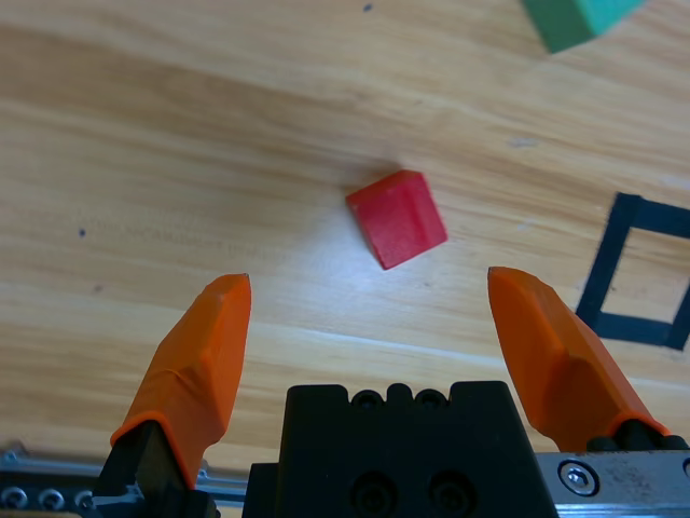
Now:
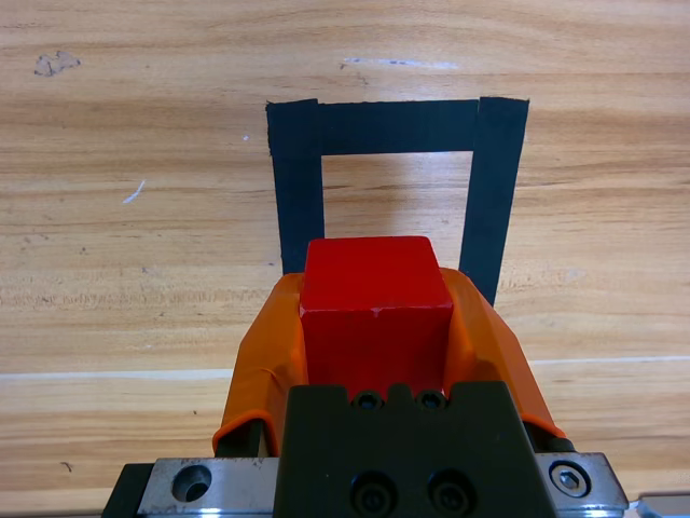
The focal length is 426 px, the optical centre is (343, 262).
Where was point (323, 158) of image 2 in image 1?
[631, 228]
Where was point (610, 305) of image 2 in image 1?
out of view
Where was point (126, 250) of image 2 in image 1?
[499, 260]
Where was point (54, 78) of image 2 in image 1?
[517, 149]
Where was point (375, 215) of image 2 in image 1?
[645, 269]
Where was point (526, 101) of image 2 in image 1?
out of view
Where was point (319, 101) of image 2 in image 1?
[642, 197]
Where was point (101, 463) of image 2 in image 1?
hidden
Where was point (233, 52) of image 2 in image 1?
[613, 161]
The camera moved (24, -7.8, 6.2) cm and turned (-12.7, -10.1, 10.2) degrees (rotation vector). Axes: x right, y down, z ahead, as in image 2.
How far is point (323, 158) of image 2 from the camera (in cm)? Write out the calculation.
Match in image 1: (631, 228)
Lens distortion: small
Without the rotation = (631, 228) rotated by (12.7, 10.1, -10.2) degrees = (758, 45)
Shift in x = 758 - 323 = 435 px
Pixels from centre = 758 - 343 = 415 px
Depth = (focal length · move right - pixels from centre · move ahead) / shift = (426 · 24 - 415 · 6.2) / 435 = (10224 - 2573) / 435 = 7651 / 435 = 17.6 cm
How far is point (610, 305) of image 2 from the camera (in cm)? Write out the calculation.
Match in image 1: out of view, so can't triangulate
Depth ≈ 20.9 cm
